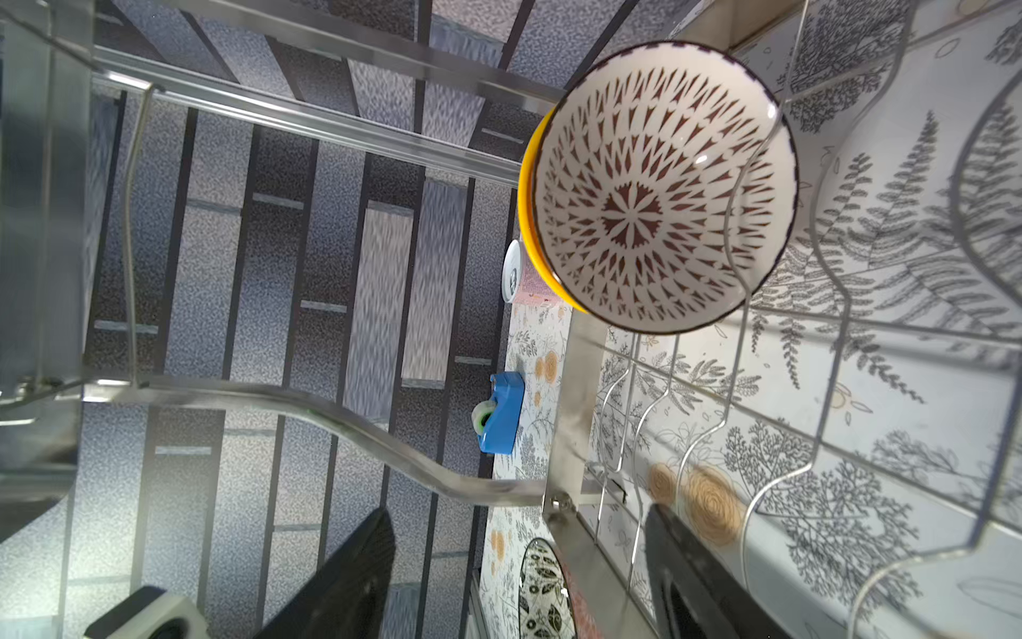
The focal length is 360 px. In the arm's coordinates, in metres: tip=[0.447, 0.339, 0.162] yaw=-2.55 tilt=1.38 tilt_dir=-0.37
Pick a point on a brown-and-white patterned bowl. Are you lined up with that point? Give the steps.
Brown-and-white patterned bowl: at (654, 131)
Going straight down, the gripper lands at: (882, 527)
Error right in the image ≈ 0.009 m (measured in the arm's xy plane; from this camera angle, the point appears left of the landing spot)
Error up in the image ≈ 0.165 m
Image right, in the arm's axes = (cos(yaw), sin(yaw)) = (cos(-2.55), sin(-2.55)) = (-0.830, -0.558)
Image up, in the arm's axes = (-sin(yaw), cos(yaw)) = (0.558, -0.830)
Move = error right × image right + error up × image up = 0.009 × (-0.830, -0.558) + 0.165 × (0.558, -0.830) = (0.085, -0.142) m
Goal = tip + move = (0.447, 0.339) + (0.085, -0.142) = (0.532, 0.197) m
Distance to move = √(0.085² + (-0.142)²) = 0.165 m
Lined up (within 0.02 m)? 0.165 ≥ 0.02, so no
